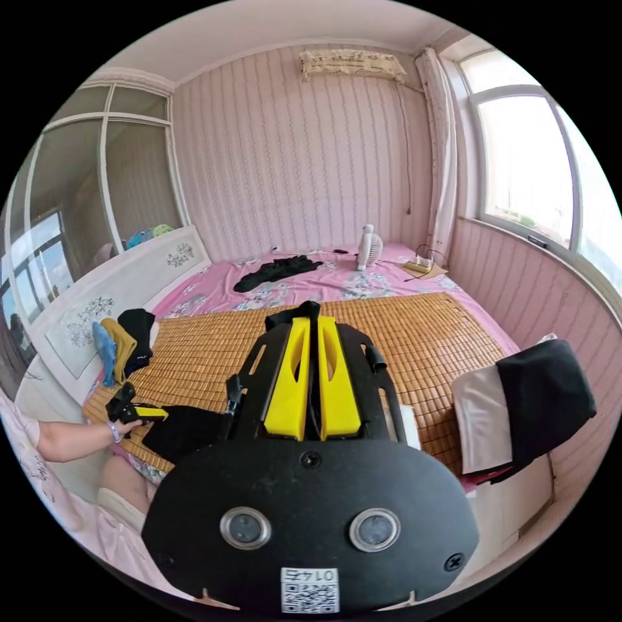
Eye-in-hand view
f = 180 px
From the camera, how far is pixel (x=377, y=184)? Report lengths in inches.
58.3

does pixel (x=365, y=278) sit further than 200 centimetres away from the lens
No

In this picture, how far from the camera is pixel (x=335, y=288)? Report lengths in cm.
109.0

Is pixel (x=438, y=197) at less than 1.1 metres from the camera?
No

